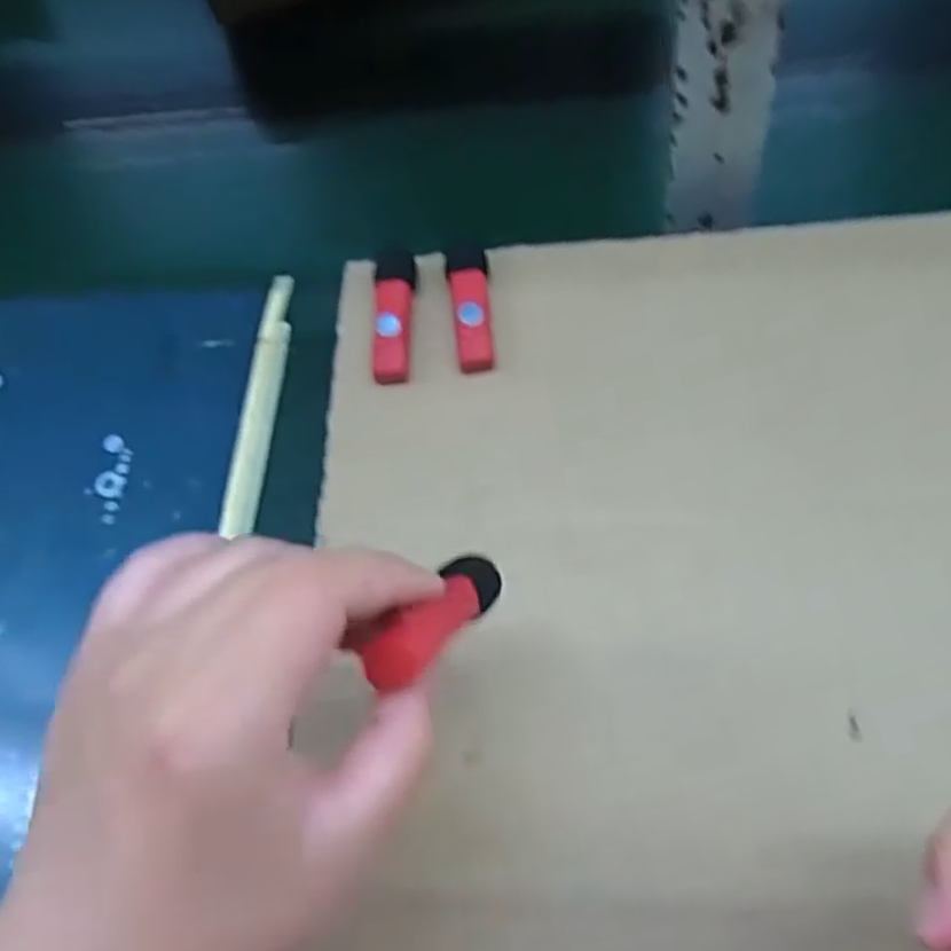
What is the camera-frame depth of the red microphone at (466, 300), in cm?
37.0
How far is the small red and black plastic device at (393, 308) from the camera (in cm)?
37.2
